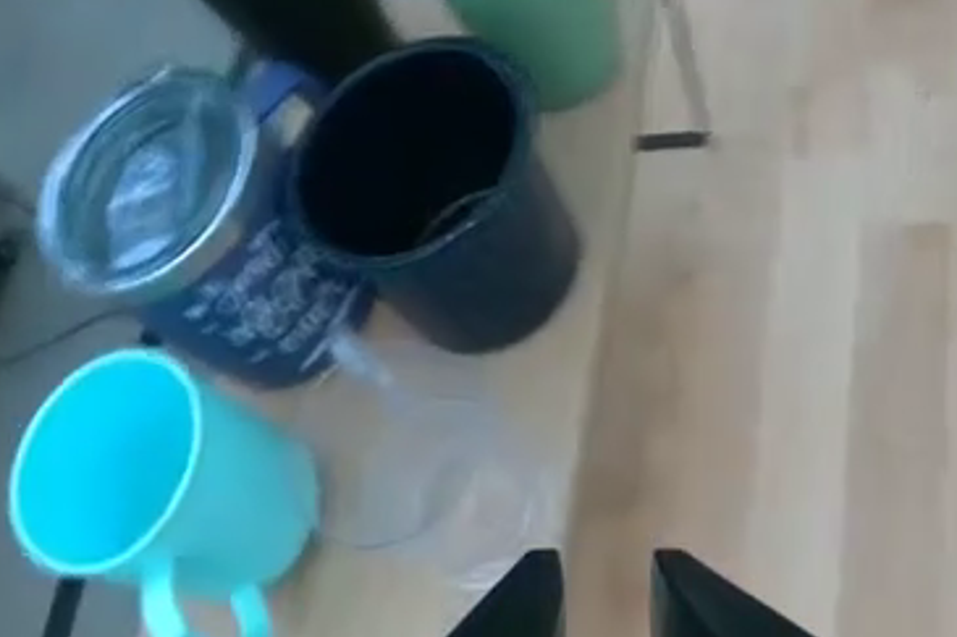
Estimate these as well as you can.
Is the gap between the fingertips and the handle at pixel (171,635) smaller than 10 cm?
No

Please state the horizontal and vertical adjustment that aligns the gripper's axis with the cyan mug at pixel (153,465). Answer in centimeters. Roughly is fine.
Left 17 cm, down 7 cm

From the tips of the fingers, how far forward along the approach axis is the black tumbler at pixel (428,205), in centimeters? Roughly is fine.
Around 29 cm

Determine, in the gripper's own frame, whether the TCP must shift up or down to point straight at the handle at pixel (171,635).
Down

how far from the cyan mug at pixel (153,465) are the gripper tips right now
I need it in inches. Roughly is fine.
Around 12 in

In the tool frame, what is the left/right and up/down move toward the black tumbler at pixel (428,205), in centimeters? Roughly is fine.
Left 6 cm, up 3 cm

